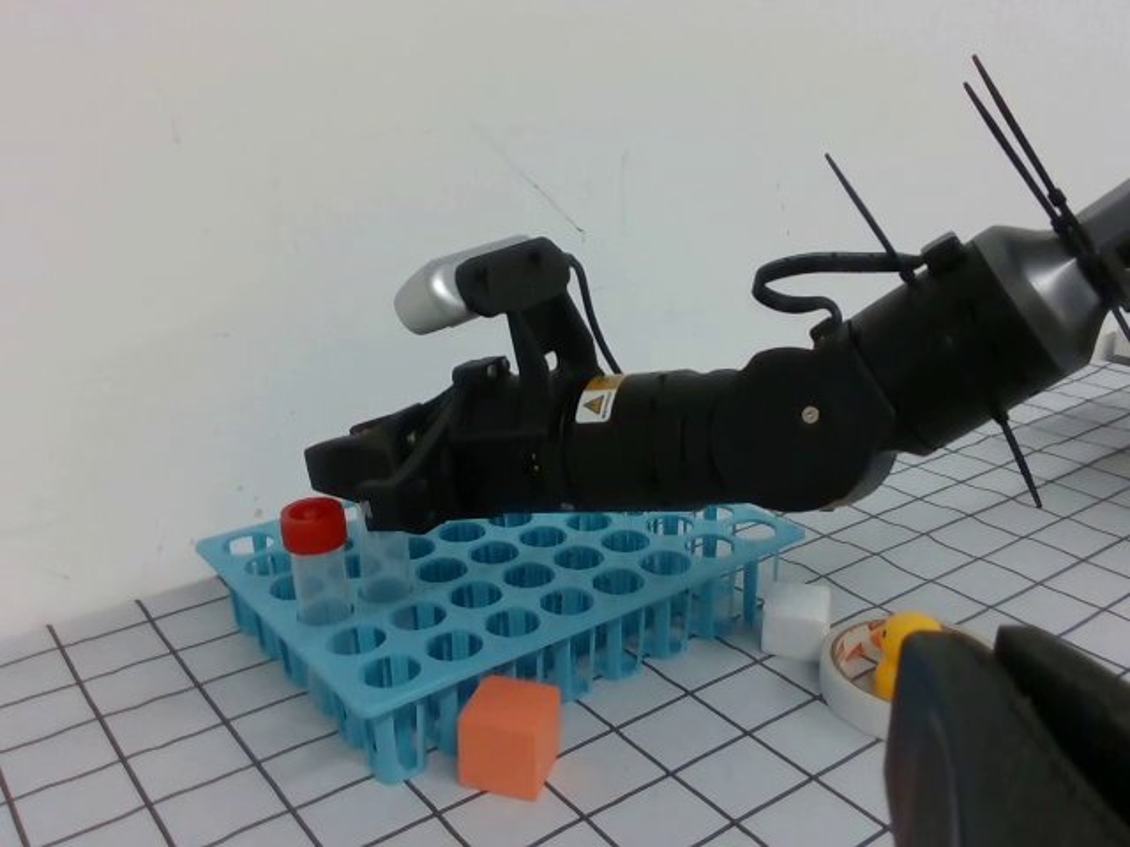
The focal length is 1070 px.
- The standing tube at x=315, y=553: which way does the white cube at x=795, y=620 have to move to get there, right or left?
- left
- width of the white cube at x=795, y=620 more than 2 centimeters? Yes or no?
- yes
